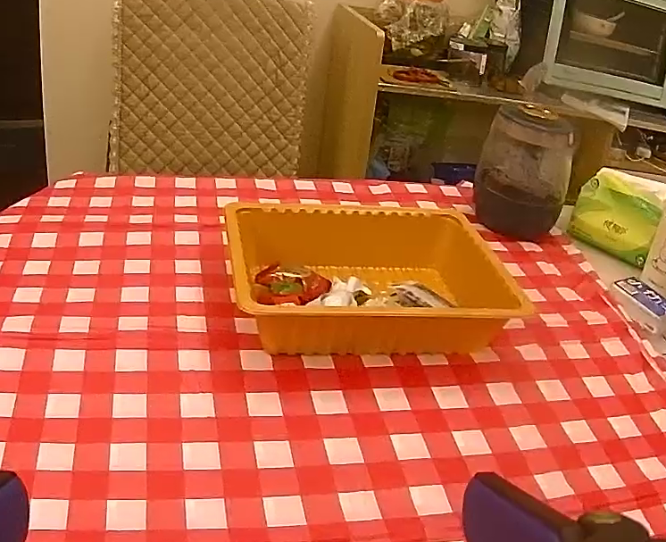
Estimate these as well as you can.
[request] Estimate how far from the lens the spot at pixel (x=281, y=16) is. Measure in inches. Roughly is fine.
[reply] About 55 inches.
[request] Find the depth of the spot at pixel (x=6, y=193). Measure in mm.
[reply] About 2502 millimeters.
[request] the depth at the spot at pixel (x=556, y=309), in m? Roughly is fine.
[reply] About 0.74 meters.
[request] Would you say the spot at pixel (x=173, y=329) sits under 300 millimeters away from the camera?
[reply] Nope.
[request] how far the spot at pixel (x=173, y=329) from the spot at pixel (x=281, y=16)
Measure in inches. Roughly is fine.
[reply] About 39 inches.
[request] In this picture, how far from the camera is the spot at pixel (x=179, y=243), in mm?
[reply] About 752 millimeters.
